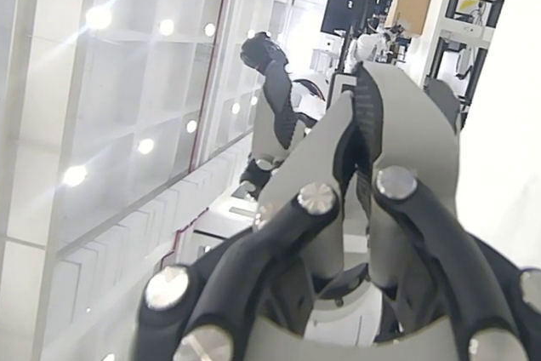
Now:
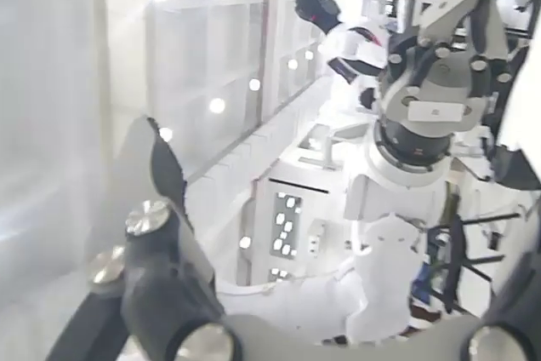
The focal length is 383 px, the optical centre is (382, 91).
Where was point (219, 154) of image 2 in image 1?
[141, 200]
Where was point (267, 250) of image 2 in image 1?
hidden
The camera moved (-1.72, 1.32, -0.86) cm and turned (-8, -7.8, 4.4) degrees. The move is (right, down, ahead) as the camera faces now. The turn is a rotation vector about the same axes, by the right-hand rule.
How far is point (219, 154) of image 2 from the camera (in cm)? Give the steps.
Match in image 1: (141, 200)
Lens distortion: small
With the camera's turn undone = (141, 200) rotated by (8, 7.8, -4.4) degrees = (220, 153)
Shift in x = 220 - 219 = 1 px, too small to triangulate
Depth by eye ≈ 492.2 cm
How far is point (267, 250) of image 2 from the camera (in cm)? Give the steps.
Match in image 1: hidden, so can't triangulate
Depth by eye ≈ 524.8 cm
